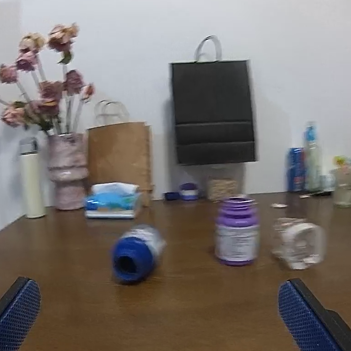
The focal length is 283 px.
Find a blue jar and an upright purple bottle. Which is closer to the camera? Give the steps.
Blue jar: at (137, 253), depth ≈ 36.6 cm
Upright purple bottle: at (237, 230), depth ≈ 40.3 cm
Depths: 36.6 < 40.3
Closer: blue jar
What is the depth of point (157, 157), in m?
0.945
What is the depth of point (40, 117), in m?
0.782
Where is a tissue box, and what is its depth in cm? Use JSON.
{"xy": [113, 201], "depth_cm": 71.8}
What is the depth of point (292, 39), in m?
0.881
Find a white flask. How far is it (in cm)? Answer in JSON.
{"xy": [32, 178], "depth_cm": 75.5}
